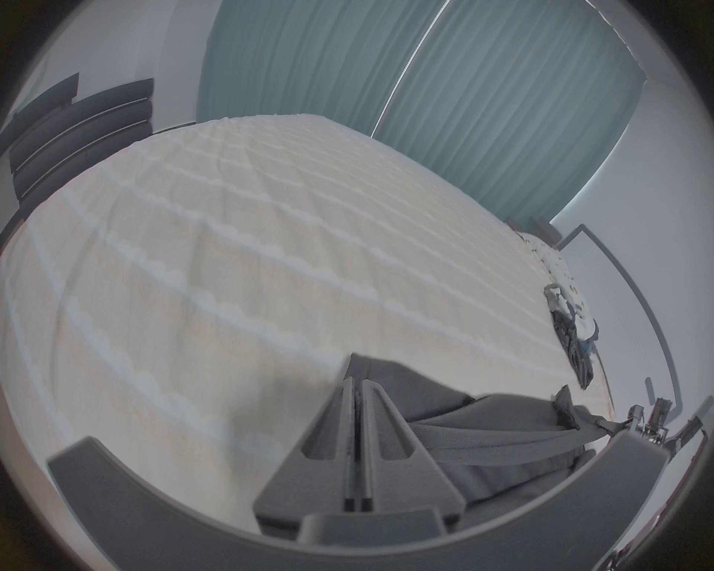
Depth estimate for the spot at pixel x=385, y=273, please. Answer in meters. 0.232
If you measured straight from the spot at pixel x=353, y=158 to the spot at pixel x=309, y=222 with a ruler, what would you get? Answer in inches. 15.2
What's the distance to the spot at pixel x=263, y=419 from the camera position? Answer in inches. 4.0
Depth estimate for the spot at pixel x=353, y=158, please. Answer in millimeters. 489
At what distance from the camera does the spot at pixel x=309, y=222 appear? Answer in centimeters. 23.1
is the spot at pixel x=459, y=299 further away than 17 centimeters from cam yes
